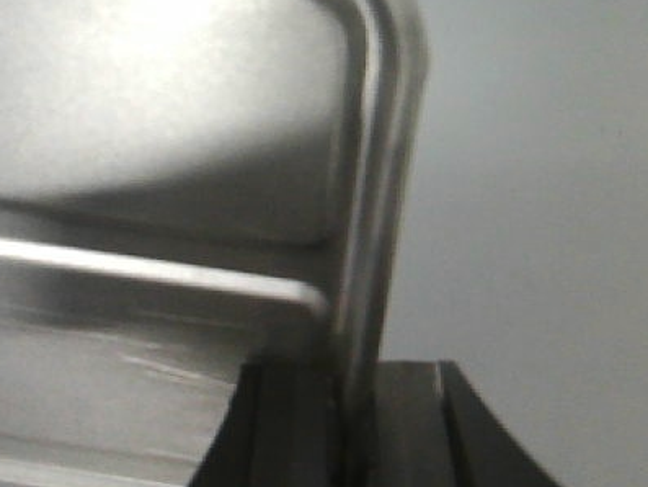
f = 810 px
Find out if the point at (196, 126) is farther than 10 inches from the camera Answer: no
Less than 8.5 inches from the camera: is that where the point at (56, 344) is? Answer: yes
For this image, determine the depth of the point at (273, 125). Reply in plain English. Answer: Approximately 4.3 inches.
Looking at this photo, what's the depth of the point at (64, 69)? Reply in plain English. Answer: I'd estimate 4.5 inches.
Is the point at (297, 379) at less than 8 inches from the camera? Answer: yes
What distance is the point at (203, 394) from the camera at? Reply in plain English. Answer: 5.2 inches or so.
